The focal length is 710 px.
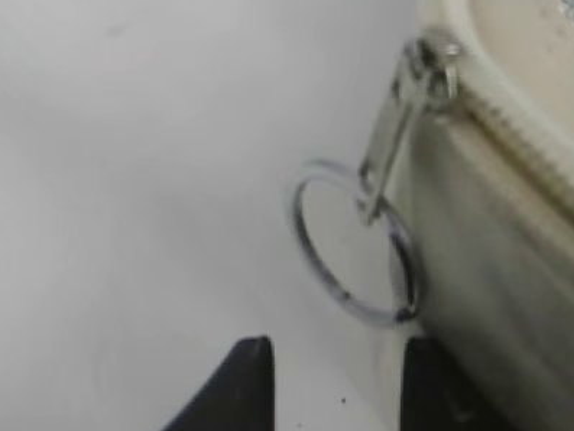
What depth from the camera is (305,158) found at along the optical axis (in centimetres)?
25.7

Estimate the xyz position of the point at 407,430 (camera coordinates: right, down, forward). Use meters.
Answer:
(0.019, 0.034, 0.112)

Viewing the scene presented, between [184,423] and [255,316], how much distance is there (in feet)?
0.447

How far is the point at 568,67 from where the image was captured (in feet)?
0.298

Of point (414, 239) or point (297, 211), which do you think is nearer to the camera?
point (414, 239)

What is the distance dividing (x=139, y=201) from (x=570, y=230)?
0.625 feet

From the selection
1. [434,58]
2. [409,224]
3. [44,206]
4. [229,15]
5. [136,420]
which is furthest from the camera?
[229,15]

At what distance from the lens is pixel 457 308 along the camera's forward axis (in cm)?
11.5

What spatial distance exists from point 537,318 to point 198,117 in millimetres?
195

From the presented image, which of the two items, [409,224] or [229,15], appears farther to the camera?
[229,15]

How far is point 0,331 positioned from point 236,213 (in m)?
0.082

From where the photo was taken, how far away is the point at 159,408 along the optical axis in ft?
0.697

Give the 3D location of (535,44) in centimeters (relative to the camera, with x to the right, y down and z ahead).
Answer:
(3.3, -2.3, 9.3)

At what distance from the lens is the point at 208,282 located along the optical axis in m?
0.233

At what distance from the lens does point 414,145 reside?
0.103 metres

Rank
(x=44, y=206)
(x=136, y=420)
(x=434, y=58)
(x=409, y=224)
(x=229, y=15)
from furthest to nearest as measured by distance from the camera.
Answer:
(x=229, y=15), (x=44, y=206), (x=136, y=420), (x=409, y=224), (x=434, y=58)

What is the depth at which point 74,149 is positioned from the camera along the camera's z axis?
0.872ft

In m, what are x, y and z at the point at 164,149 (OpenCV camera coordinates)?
(-0.045, -0.024, 0.263)

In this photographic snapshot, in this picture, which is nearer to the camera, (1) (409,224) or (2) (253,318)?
(1) (409,224)

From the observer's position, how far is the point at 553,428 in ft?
0.354

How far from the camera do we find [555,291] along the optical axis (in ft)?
0.285

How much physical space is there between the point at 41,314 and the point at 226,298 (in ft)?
0.190

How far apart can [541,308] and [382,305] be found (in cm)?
13.5
